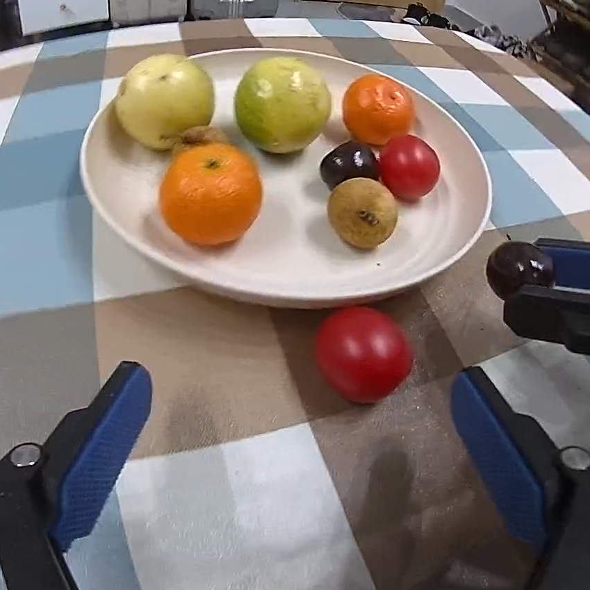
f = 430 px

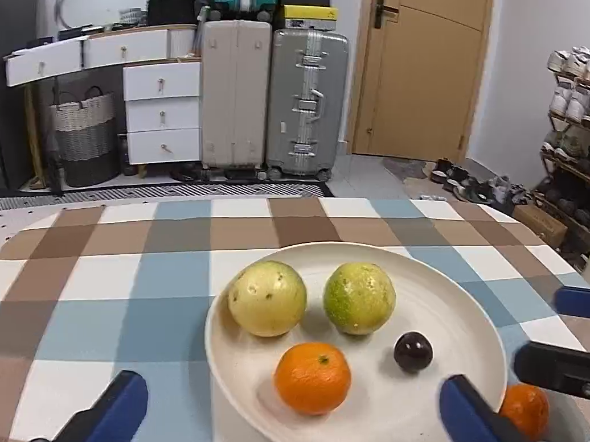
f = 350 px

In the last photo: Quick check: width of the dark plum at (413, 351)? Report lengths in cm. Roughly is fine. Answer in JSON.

{"value_cm": 3}

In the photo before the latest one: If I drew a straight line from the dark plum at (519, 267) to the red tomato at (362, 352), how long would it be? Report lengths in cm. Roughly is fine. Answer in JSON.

{"value_cm": 7}

